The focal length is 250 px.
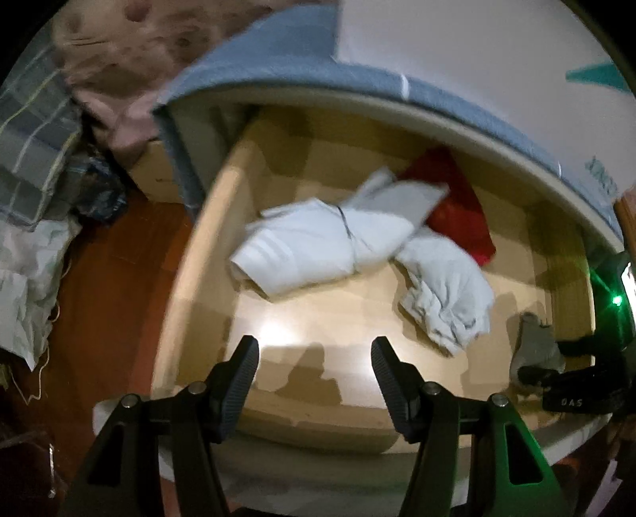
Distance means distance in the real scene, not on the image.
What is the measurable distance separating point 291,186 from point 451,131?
0.178 metres

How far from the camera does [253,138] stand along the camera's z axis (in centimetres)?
17.3

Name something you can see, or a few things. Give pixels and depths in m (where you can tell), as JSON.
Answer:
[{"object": "open pale wooden drawer", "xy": [187, 286], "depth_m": 0.129}, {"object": "pink cloth", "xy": [119, 60]}, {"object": "red garment", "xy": [457, 211], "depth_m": 0.210}, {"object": "crumpled pale blue garment", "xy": [445, 294], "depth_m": 0.182}, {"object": "white folded garment", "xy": [318, 247], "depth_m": 0.172}, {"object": "reddish wooden floor", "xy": [111, 298], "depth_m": 0.514}]

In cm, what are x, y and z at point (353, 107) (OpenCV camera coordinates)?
(2.0, -8.6, 10.4)

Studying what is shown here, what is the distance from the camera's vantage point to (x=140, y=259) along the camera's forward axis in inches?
21.91

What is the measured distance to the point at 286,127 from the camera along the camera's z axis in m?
0.243

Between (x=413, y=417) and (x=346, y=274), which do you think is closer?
(x=413, y=417)

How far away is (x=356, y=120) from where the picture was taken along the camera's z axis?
0.237m

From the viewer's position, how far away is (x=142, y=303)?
51.8cm

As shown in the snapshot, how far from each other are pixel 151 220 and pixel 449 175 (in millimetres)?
736

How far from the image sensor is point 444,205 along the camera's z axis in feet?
0.694

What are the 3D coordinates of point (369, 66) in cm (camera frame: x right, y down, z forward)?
(3.1, -11.7, 9.9)

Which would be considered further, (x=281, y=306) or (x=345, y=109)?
(x=281, y=306)

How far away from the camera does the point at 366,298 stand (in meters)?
0.215

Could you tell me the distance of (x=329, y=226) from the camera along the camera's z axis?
7.01 inches

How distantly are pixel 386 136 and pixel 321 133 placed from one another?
80 mm

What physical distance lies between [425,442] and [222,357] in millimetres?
175
